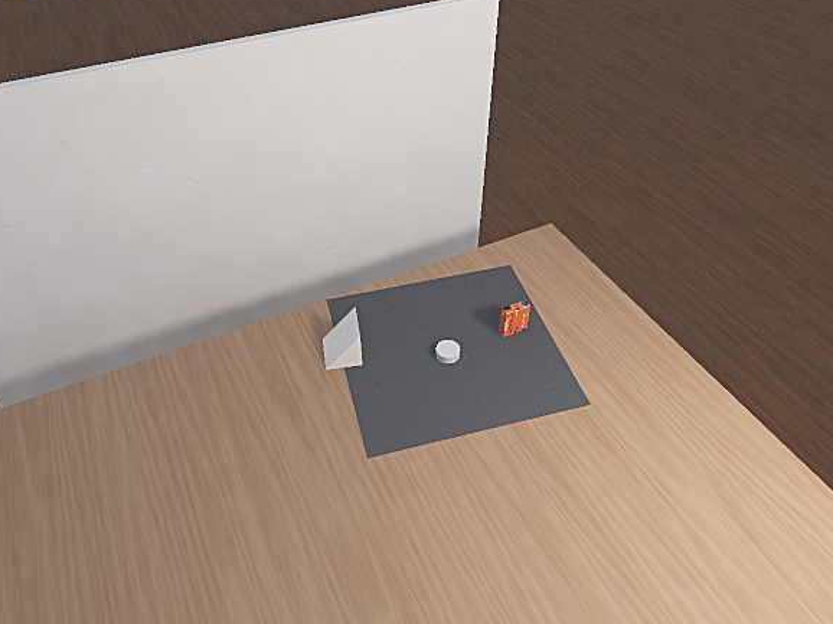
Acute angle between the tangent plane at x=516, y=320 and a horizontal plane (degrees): 90°
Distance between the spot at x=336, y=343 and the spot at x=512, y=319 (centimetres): 30.5 centimetres
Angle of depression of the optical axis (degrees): 46°
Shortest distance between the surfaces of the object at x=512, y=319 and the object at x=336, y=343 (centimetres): 24.8 centimetres
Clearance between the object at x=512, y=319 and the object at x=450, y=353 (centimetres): 8.6 centimetres
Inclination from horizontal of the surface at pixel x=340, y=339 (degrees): 49°
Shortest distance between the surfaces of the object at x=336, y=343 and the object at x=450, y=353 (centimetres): 12.7 centimetres
